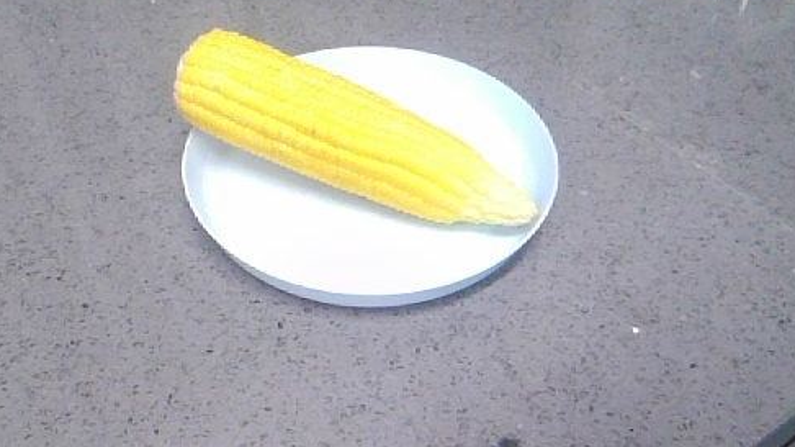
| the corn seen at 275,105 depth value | 368mm. |
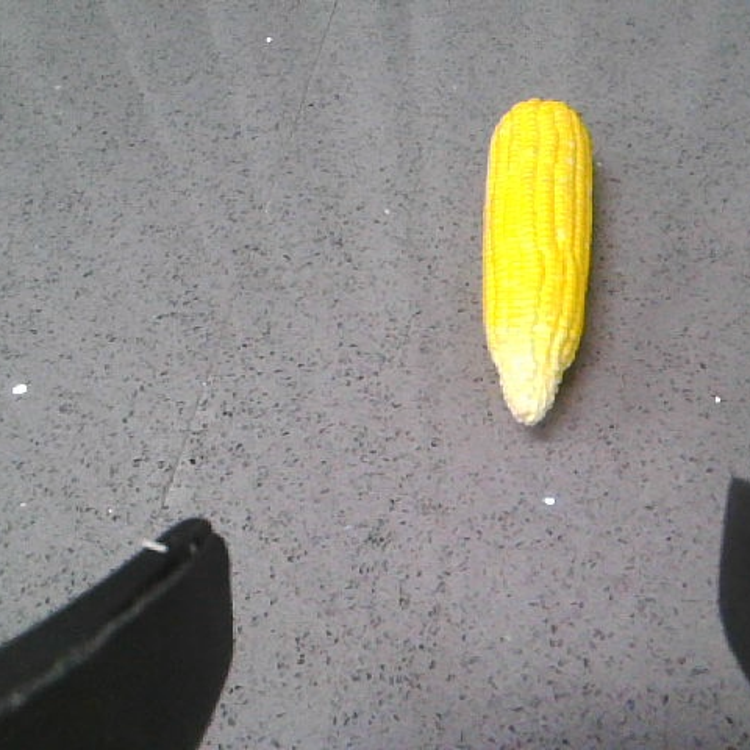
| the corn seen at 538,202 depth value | 337mm. |
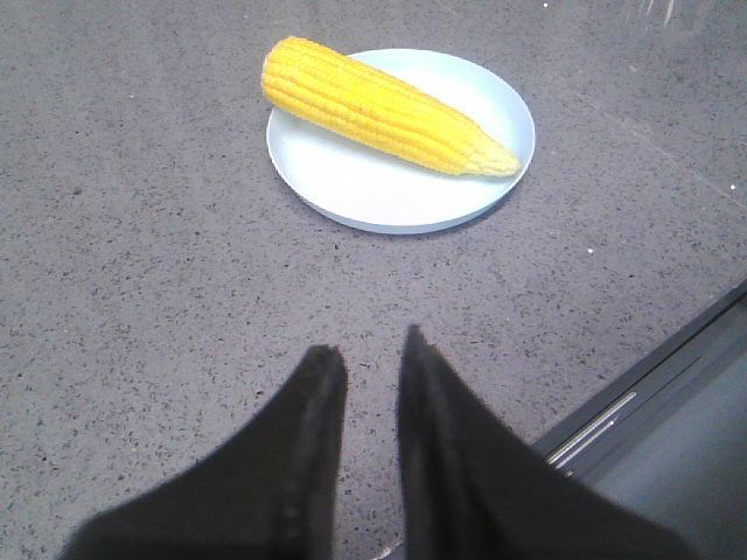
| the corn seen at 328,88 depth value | 368mm. |
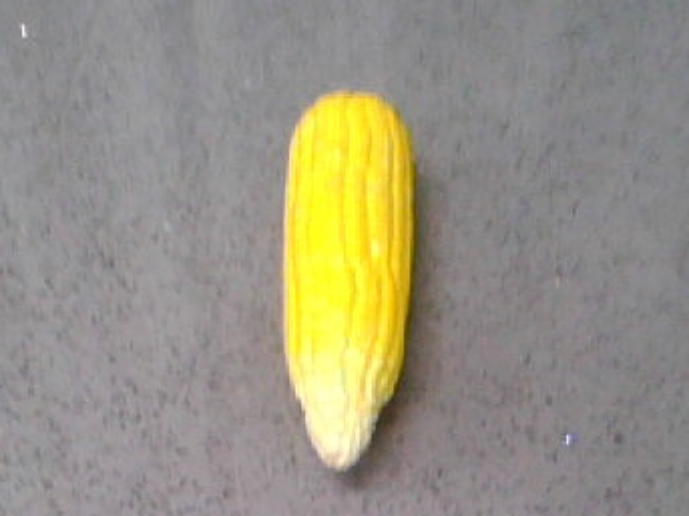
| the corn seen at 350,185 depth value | 372mm. |
